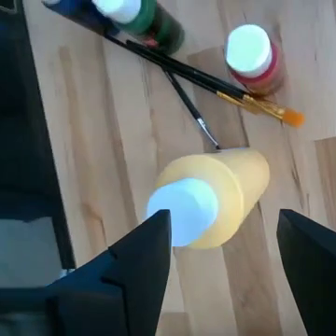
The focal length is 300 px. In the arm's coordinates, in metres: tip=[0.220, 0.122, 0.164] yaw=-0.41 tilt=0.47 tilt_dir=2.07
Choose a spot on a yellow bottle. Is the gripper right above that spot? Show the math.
Yellow bottle: pixel (208, 198)
Going straight down, the gripper lands at: (285, 175)
Offset right in the picture ≈ -0.016 m
Offset up in the picture ≈ 0.003 m
Picture right, in the arm's axes = (cos(yaw), sin(yaw)) = (cos(-0.41), sin(-0.41)) = (0.917, -0.399)
Picture up, in the arm's axes = (-sin(yaw), cos(yaw)) = (0.399, 0.917)
Move = offset right × picture right + offset up × picture up = -0.016 × (0.917, -0.399) + 0.003 × (0.399, 0.917) = (-0.013, 0.009) m
Goal = tip + move = (0.220, 0.122) + (-0.013, 0.009) = (0.207, 0.131) m
Distance to move = √((-0.013)² + 0.009²) = 0.016 m
Lined up (within 0.02 m)? 0.016 < 0.02, so yes
